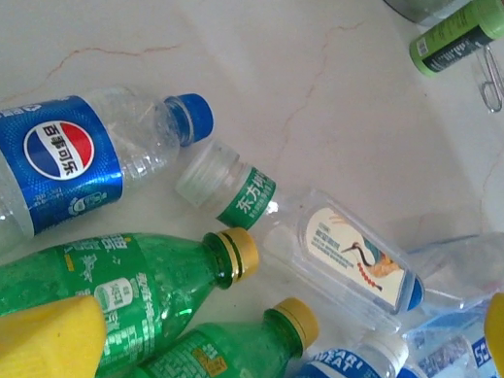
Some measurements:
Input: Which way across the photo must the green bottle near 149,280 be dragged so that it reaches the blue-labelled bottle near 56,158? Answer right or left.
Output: left
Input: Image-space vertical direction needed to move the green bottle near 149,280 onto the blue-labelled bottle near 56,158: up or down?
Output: up
